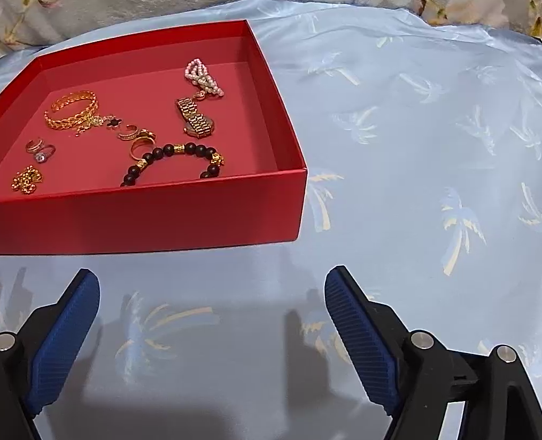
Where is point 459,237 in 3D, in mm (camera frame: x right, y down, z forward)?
(114, 13, 177)

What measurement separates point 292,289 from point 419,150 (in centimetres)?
14.6

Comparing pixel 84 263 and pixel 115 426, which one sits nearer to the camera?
pixel 115 426

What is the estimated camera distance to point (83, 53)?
0.916 feet

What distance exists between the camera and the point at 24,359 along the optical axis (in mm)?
58

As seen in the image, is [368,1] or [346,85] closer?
[346,85]

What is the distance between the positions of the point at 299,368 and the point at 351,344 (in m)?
0.049

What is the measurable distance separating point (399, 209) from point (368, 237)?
3.1 cm

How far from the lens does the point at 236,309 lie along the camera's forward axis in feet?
0.496

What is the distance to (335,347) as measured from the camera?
0.457ft

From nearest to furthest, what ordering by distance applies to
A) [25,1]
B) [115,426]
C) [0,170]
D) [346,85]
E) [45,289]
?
[115,426]
[45,289]
[0,170]
[346,85]
[25,1]

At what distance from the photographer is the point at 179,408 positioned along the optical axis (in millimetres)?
118

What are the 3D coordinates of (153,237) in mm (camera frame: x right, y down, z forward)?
(-59, 9, 159)

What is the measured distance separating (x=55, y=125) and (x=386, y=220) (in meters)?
0.282

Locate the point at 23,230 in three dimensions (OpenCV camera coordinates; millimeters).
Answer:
(-133, 9, 143)

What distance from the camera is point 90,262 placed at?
162 mm

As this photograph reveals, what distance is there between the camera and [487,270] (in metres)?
0.162

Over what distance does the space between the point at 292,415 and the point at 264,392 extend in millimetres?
16

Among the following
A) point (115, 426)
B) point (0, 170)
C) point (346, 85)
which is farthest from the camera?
point (346, 85)

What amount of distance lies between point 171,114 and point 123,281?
160 millimetres

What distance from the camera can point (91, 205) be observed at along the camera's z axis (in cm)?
13.6

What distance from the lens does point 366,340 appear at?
8.4 cm

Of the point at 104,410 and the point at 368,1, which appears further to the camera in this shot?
the point at 368,1
